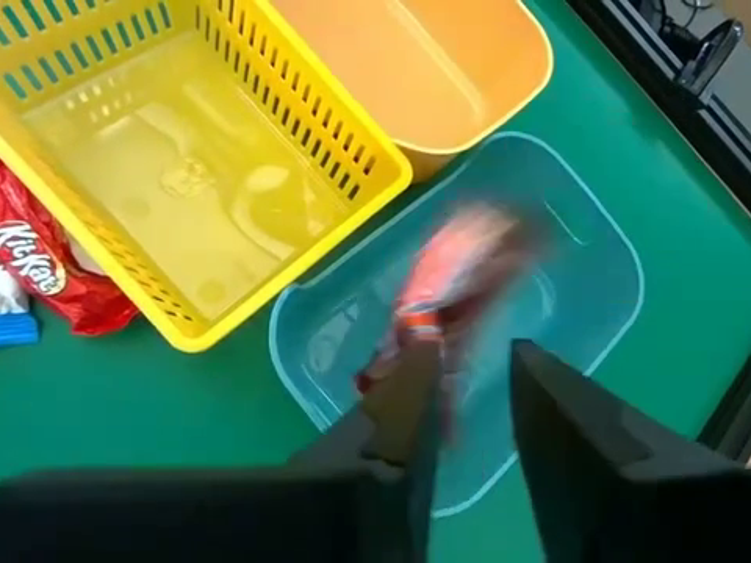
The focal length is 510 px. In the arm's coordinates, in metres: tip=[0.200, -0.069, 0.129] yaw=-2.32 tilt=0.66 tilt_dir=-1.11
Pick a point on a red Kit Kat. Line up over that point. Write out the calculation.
Red Kit Kat: pixel (25, 258)
Where the gripper would land: (374, 391)
Error right in the picture ≈ -0.139 m
Error up in the picture ≈ 0.047 m
Picture right, in the arm's axes = (cos(yaw), sin(yaw)) = (cos(-2.32), sin(-2.32)) = (-0.681, -0.732)
Picture up, in the arm's axes = (-sin(yaw), cos(yaw)) = (0.732, -0.681)
Move = error right · picture right + error up · picture up = -0.139 · (-0.681, -0.732) + 0.047 · (0.732, -0.681) = (0.129, 0.070) m
New position = tip + move = (0.200, -0.069) + (0.129, 0.070) = (0.329, 0.001) m
Length of the move = √(0.129² + 0.070²) = 0.147 m
Lined up before moving (within 0.02 m)? 0.147 ≥ 0.02, so no
